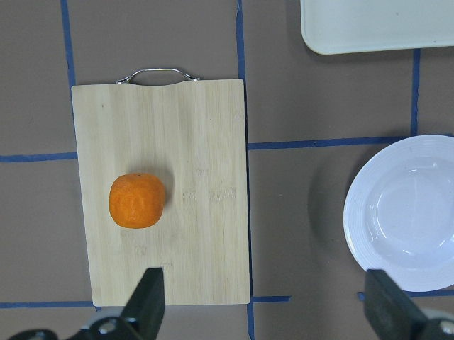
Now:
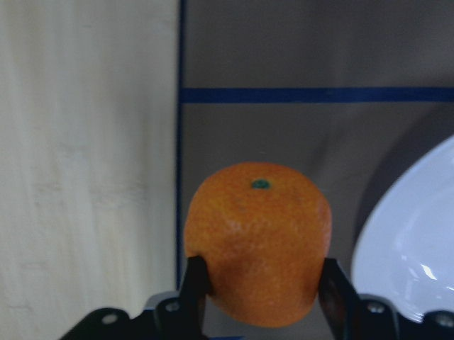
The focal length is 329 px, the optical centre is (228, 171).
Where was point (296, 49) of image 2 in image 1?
[318, 125]
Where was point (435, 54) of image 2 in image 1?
[383, 124]
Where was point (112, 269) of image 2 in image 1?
[231, 240]
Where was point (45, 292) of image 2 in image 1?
[195, 255]
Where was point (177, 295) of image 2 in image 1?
on the gripper
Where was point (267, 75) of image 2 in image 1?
[306, 137]
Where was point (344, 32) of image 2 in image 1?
[338, 118]
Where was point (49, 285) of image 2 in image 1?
[198, 250]
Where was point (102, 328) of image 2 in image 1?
on the gripper
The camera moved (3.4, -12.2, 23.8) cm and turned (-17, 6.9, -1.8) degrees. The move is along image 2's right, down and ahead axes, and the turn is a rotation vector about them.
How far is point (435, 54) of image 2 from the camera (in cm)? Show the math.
Same point in image 1: (383, 124)
Lens distortion: small
Corrected for the turn = (383, 124) rotated by (17, -6.9, 1.8) degrees = (351, 27)
Shift in x = 351 - 435 = -84 px
Pixels from centre = 351 - 228 = 123 px
Depth = (focal length · move right - pixels from centre · move ahead) / shift = (329 · 3.4 - 123 · 23.8) / (-84) = (1118.6 - 2927.4) / (-84) = -1808.8 / (-84) = 21.5 cm
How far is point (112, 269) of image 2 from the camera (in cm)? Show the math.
Same point in image 1: (231, 240)
Lens distortion: small
Corrected for the turn = (231, 240) rotated by (17, -6.9, 1.8) degrees = (191, 141)
Shift in y = 141 - 269 = -128 px
Pixels from centre = 141 - 171 = -30 px
Depth = (focal length · move down - pixels from centre · move ahead) / shift = (329 · (-12.2) - (-30) · 23.8) / (-128) = (-4013.8 - (-714)) / (-128) = -3299.8 / (-128) = 25.8 cm
